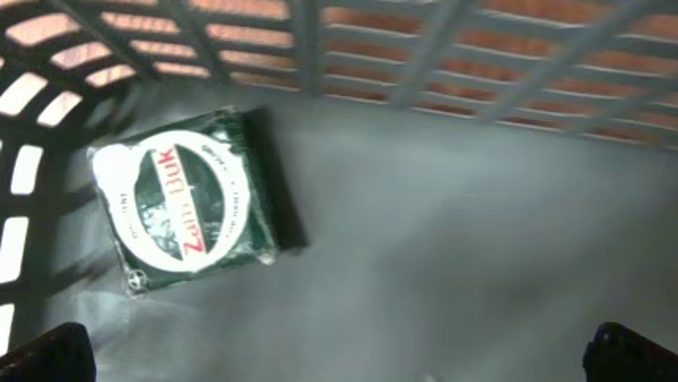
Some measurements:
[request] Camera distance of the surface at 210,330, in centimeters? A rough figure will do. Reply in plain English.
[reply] The camera sees the surface at 210,330 at a depth of 22 cm.
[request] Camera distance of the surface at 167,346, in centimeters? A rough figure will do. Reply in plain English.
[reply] The camera sees the surface at 167,346 at a depth of 22 cm.
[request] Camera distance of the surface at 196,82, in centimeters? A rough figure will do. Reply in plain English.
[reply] The camera sees the surface at 196,82 at a depth of 22 cm.
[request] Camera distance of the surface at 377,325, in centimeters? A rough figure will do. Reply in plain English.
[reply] The camera sees the surface at 377,325 at a depth of 22 cm.
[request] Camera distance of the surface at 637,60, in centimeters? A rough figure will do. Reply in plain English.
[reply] The camera sees the surface at 637,60 at a depth of 13 cm.
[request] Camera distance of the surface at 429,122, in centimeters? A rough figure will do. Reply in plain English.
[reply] The camera sees the surface at 429,122 at a depth of 21 cm.
